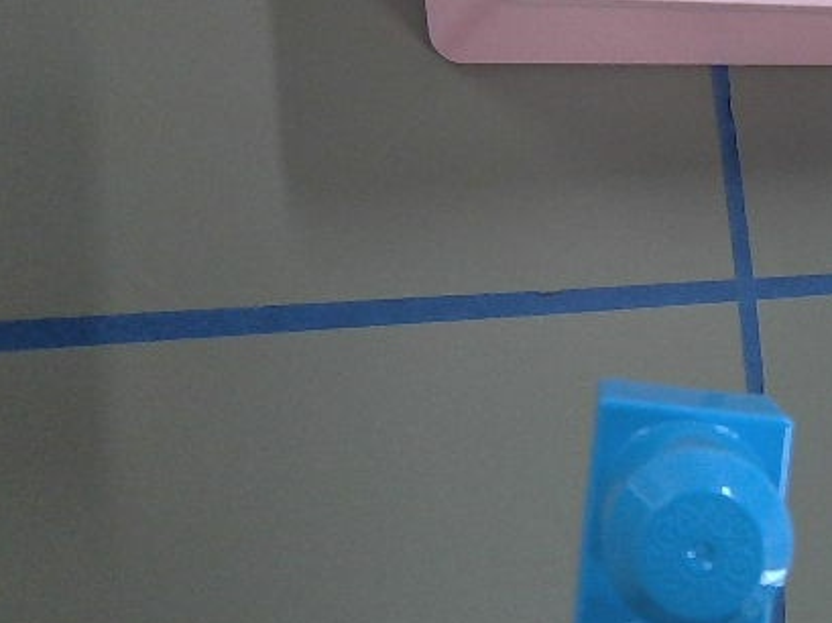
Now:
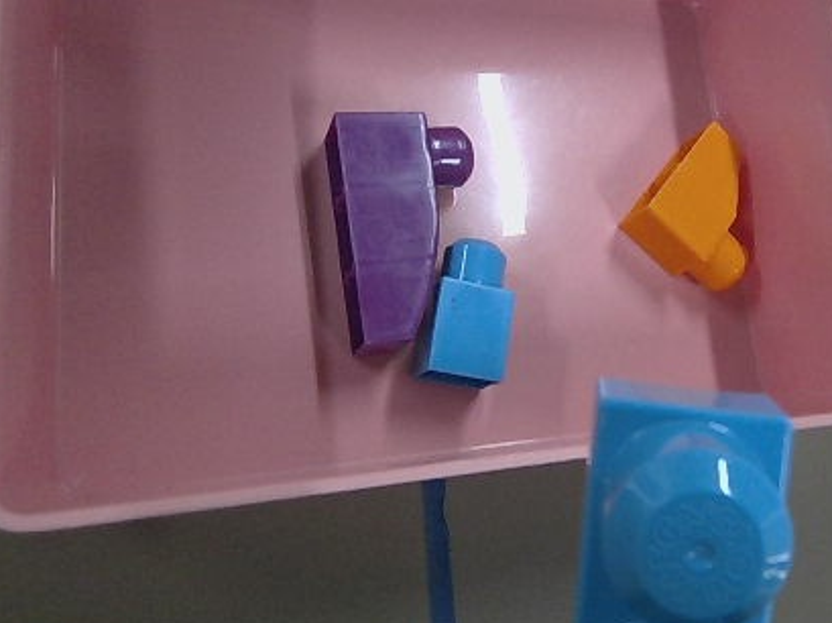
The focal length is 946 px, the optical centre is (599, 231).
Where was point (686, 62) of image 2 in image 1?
out of view
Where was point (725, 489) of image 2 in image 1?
moved
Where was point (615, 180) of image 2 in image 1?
out of view
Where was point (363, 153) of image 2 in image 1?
out of view
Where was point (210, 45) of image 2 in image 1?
out of view
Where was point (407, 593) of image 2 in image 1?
[709, 170]
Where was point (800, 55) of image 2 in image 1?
out of view
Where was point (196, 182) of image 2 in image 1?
out of view
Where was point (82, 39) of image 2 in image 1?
out of view
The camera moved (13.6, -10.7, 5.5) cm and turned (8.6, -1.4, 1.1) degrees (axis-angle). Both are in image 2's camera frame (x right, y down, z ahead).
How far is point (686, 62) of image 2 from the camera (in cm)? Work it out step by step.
In image 1: out of view, so can't triangulate
Depth ≈ 49.9 cm
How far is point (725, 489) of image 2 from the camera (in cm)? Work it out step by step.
In image 1: it moved, so can't triangulate
Depth ≈ 14.1 cm
